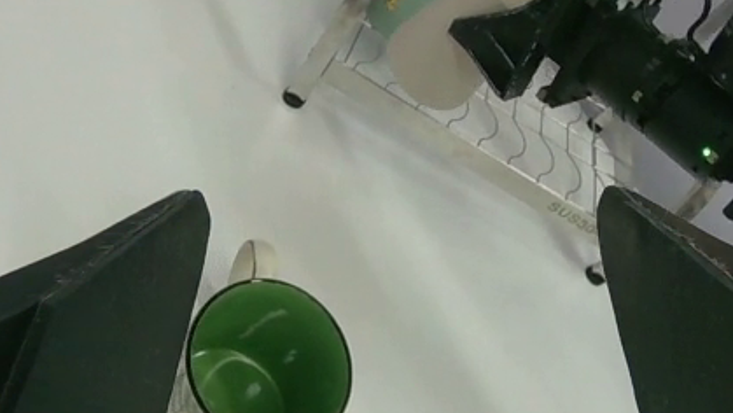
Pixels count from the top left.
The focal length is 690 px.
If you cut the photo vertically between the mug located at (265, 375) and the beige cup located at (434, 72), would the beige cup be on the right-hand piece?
yes
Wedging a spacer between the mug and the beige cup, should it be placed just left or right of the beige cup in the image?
left
